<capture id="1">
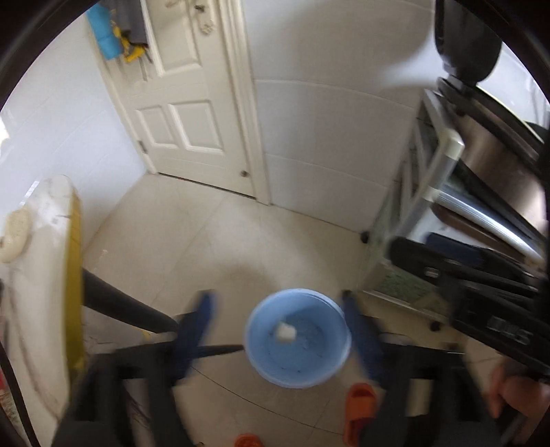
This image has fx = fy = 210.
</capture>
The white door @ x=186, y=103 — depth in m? It's about 0.729 m away.
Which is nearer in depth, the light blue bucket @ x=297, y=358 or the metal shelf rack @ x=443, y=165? The metal shelf rack is the nearer one.
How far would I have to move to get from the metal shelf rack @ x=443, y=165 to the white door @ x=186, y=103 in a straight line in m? Estimated: 0.923 m.
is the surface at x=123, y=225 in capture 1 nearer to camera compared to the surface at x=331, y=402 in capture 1 nope
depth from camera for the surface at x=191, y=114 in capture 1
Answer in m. 0.774 m.
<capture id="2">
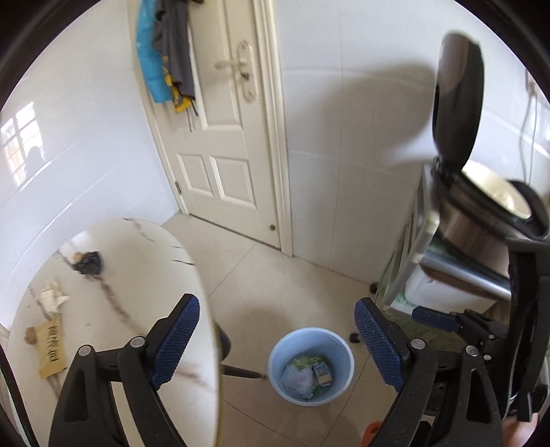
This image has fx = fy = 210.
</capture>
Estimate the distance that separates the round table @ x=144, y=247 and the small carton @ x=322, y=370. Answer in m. Roughly 0.717 m.
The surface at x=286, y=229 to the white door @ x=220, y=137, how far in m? Just about 0.550 m.
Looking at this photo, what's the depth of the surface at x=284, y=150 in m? Maybe 0.779 m.
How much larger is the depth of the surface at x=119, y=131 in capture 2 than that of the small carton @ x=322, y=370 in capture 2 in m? 0.284 m, approximately.
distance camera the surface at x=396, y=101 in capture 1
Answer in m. Its depth is about 0.414 m.
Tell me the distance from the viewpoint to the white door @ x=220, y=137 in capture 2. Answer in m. Looks like 0.927 m.
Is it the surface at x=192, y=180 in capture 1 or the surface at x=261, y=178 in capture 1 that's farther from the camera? The surface at x=192, y=180 in capture 1 is further away.
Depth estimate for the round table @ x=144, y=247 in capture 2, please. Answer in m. 0.275 m.
